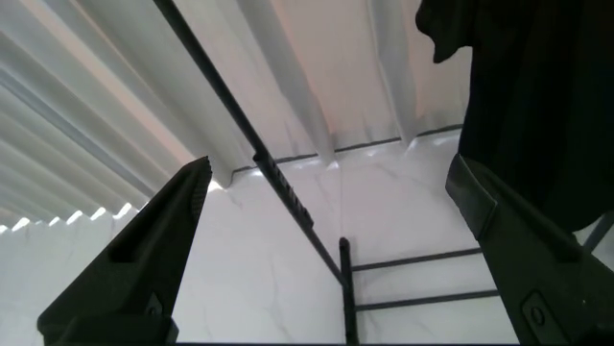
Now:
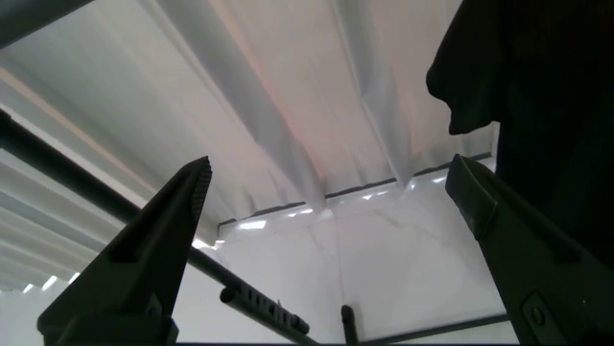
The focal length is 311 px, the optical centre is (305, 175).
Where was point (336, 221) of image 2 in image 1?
[341, 172]
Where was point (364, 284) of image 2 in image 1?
[361, 224]
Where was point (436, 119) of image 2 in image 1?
[439, 83]
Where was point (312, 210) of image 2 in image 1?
[321, 162]
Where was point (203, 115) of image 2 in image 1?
[234, 60]
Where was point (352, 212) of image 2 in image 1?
[357, 166]
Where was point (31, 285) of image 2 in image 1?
[57, 218]
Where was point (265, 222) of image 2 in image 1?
hidden
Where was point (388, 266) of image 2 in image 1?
[384, 210]
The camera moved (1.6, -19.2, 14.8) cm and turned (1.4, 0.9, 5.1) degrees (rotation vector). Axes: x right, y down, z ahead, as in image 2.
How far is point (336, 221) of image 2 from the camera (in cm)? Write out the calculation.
In image 1: (341, 172)
Lens distortion: small
Without the rotation = (341, 172) rotated by (-1.4, -0.9, -5.1) degrees = (336, 177)
Disparity in y = 177 - 221 = -44 px
Pixels from centre = 177 - 175 = 2 px
Depth = (focal length * move down - pixels from centre * move ahead) / disparity = (311 * (-19.2) - 2 * 14.8) / (-44) = (-5971.2 - 29.6) / (-44) = -6000.8 / (-44) = 136.4 cm
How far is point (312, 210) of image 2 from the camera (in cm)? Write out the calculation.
In image 1: (321, 162)
Lens distortion: small
Without the rotation = (321, 162) rotated by (-1.4, -0.9, -5.1) degrees = (315, 168)
Disparity in y = 168 - 210 = -42 px
Pixels from centre = 168 - 175 = -7 px
Depth = (focal length * move down - pixels from centre * move ahead) / disparity = (311 * (-19.2) - (-7) * 14.8) / (-42) = (-5971.2 - (-103.6)) / (-42) = -5867.6 / (-42) = 139.7 cm
